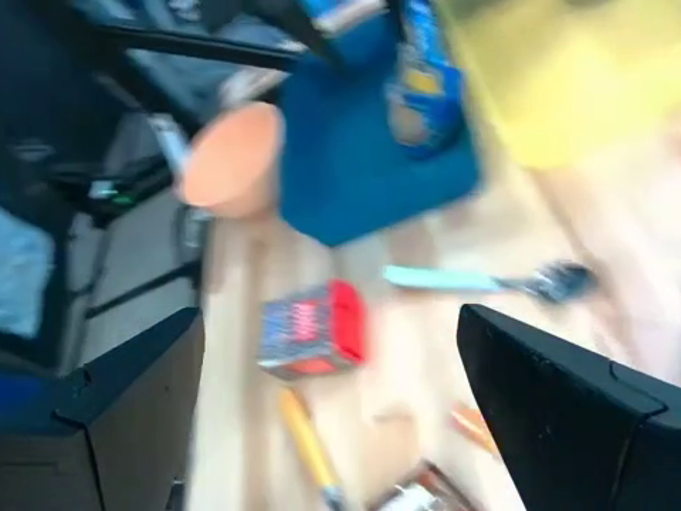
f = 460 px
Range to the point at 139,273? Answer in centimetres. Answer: 226.5 centimeters
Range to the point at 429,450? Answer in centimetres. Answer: 33.3 centimeters
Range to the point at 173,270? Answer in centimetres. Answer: 212.0 centimeters
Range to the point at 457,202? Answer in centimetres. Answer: 42.4 centimeters
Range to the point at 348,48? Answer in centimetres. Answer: 55.5 centimeters
